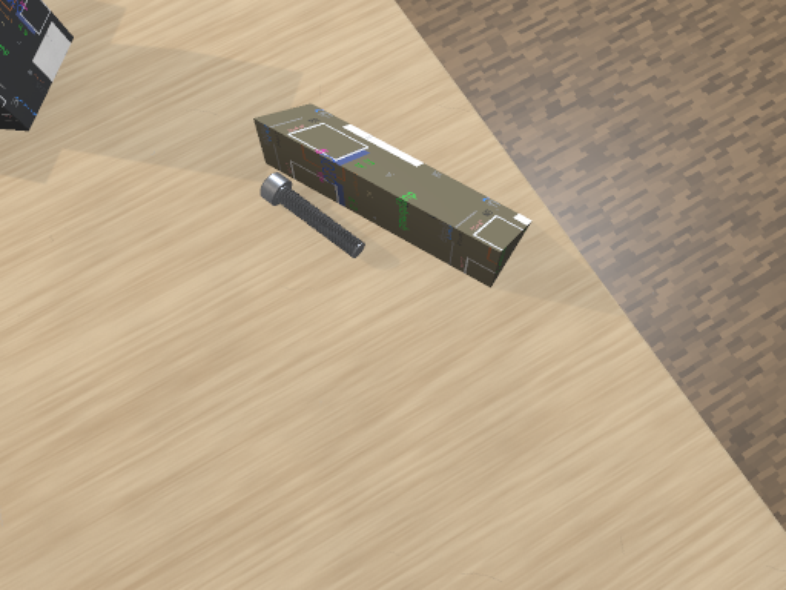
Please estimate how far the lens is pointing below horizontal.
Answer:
69°.
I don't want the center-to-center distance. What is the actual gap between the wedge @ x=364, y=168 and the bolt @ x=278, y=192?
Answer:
0.5 centimetres.
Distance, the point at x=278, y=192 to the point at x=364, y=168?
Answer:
5.0 centimetres.
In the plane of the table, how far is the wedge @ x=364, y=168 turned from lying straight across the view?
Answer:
31°.
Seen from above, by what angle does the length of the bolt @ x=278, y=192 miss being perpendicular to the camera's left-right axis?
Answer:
51°.
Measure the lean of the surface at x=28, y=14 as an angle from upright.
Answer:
16°.
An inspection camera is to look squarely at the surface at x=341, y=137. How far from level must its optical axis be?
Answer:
45°.
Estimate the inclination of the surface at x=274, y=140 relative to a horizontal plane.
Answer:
90°.
